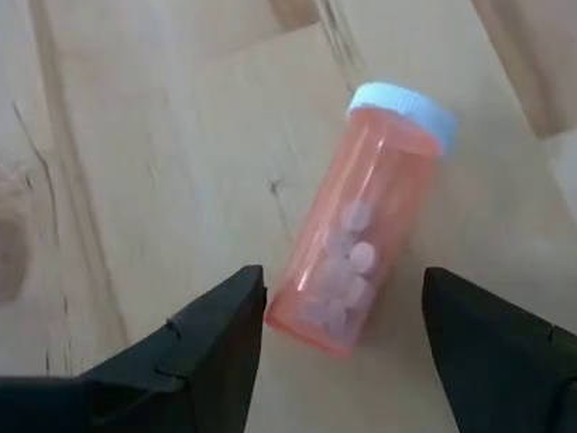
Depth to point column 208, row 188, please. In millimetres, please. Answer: 132 millimetres
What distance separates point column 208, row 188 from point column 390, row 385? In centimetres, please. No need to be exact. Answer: 7 centimetres
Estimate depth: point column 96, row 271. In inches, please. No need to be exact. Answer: 5 inches
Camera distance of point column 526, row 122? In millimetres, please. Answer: 122 millimetres
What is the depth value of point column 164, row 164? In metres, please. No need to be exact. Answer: 0.13 metres
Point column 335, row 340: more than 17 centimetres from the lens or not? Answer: no
